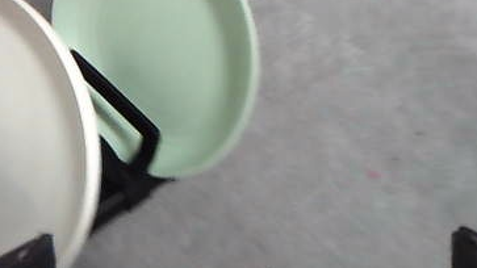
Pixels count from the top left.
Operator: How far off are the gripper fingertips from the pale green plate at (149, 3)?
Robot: around 14.8 inches
